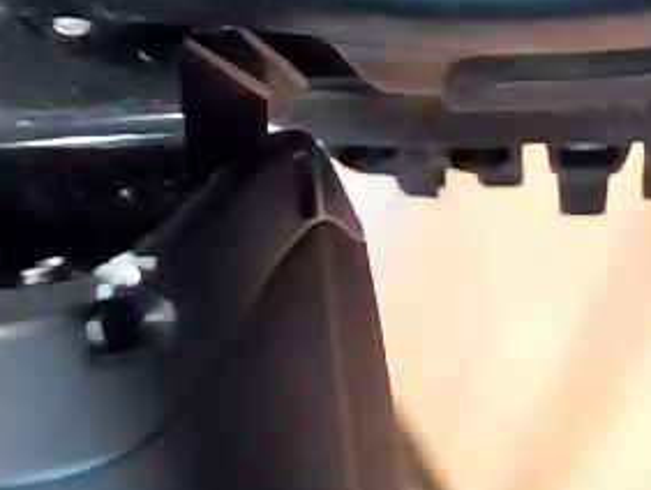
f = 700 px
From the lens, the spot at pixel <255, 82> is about 7.0 centimeters away.
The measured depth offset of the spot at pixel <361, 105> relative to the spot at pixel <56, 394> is 3.3 centimeters.
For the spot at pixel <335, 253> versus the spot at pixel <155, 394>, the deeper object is the spot at pixel <335, 253>.
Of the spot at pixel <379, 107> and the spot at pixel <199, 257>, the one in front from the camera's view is the spot at pixel <199, 257>.
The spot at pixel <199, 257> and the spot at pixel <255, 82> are 2.4 centimeters apart.
